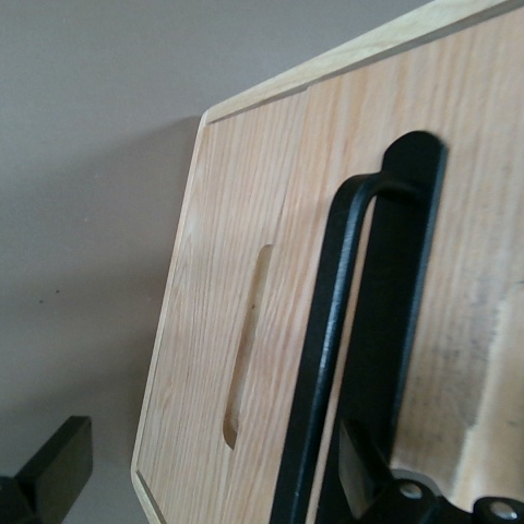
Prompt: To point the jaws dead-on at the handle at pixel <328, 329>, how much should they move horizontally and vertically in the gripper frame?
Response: 4.2 centimeters right, then 3.2 centimeters up

